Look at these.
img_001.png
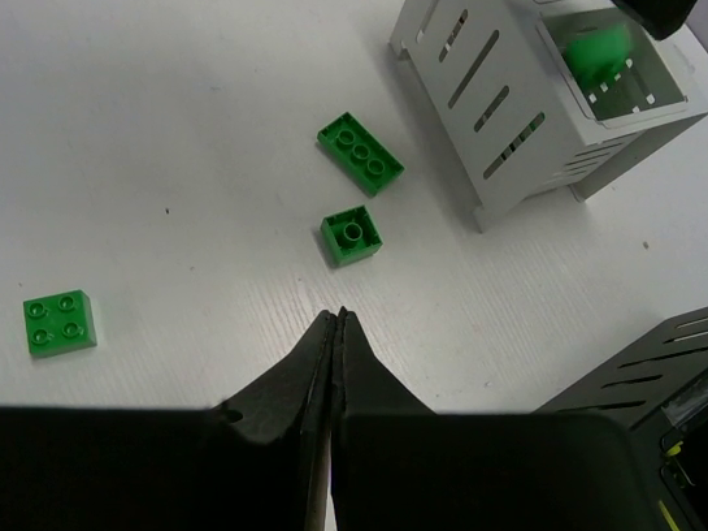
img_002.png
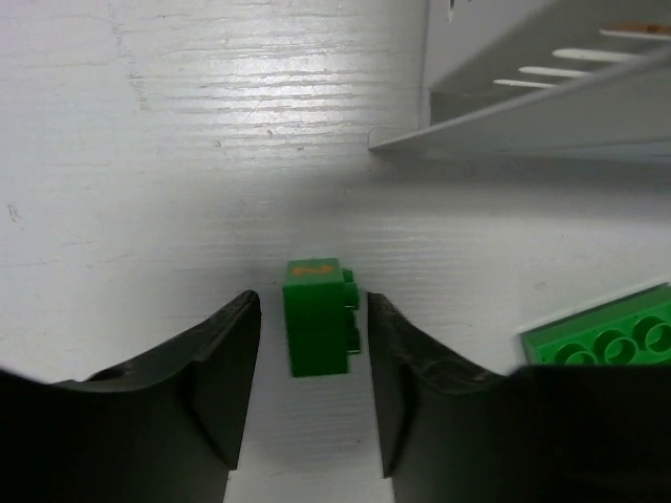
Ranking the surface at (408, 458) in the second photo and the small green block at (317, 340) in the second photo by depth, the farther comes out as the small green block at (317, 340) in the second photo.
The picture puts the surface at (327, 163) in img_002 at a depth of 148 mm.
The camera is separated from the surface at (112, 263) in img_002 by 155 mm.
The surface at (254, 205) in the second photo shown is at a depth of 151 mm.
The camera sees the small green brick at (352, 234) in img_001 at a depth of 364 mm.
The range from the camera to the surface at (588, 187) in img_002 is 152 mm.
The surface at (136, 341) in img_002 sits 162 mm from the camera.
